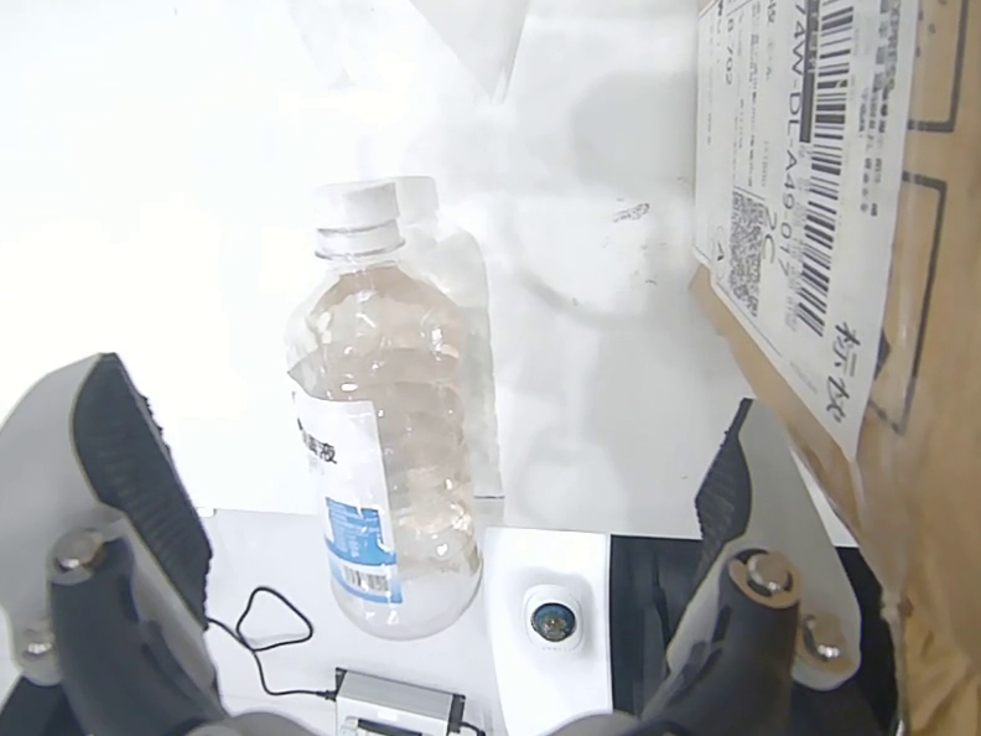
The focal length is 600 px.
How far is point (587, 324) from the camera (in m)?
0.24
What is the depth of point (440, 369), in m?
0.23
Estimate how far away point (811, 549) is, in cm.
8.5
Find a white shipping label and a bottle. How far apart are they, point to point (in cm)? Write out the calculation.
White shipping label: pixel (338, 431), depth ≈ 20.7 cm
Bottle: pixel (377, 345), depth ≈ 21.6 cm
Gap across the image ≈ 3.3 cm
Depth gap = 21.6 - 20.7 = 0.9 cm
Straight-line distance = √(gap across the image² + depth gap²) = √(3.3² + 0.9²) = 3.4 cm
